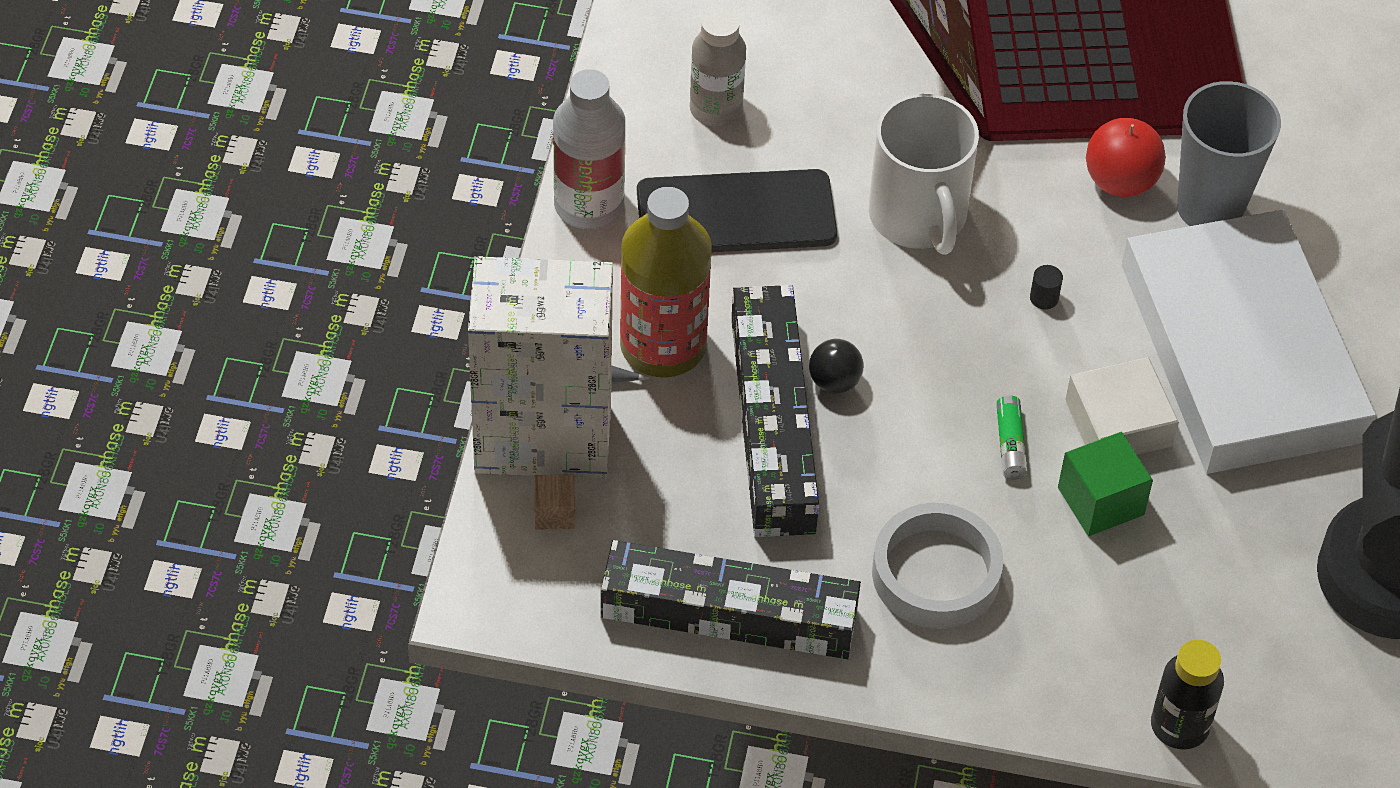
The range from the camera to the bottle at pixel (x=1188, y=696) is 7.7 ft.
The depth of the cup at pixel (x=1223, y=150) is 8.7 ft.
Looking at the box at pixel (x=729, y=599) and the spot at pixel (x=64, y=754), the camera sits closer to the box at pixel (x=729, y=599).
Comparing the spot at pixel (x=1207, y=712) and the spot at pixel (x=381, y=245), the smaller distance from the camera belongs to the spot at pixel (x=1207, y=712).
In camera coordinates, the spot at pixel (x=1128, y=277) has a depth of 8.6 ft.
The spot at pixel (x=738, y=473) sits 8.3 ft from the camera.
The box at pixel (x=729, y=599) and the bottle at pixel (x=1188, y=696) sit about 1.1 ft from each other.
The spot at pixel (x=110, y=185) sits 12.4 ft from the camera.
